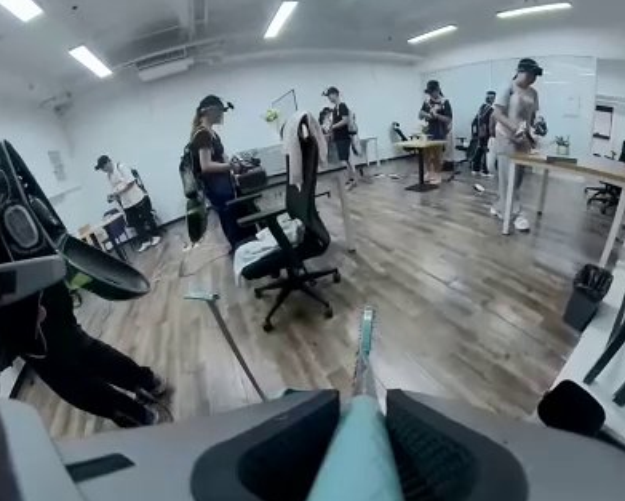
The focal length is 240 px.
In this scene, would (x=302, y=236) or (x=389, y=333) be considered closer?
(x=389, y=333)

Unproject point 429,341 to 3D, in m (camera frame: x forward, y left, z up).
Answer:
(1.101, -0.598, -0.478)

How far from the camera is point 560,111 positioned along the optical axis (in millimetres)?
2603

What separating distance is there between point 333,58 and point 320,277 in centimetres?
544.6

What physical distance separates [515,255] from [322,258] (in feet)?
5.486

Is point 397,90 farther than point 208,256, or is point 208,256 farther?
point 397,90

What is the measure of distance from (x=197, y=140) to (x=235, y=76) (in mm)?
3782

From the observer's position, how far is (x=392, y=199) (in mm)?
3260

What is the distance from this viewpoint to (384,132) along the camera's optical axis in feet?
18.790

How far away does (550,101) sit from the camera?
2.698 meters

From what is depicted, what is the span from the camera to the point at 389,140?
581.9 centimetres

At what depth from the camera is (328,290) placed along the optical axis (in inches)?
68.03

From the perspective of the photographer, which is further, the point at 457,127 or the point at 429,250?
the point at 457,127

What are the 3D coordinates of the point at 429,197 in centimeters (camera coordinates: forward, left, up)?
(307.4, -159.3, 76.9)

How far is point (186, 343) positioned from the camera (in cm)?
159.9

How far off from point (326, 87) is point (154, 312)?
17.776 ft

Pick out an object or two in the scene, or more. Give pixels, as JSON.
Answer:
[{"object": "brush", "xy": [363, 336]}]

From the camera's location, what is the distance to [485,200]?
2631 millimetres
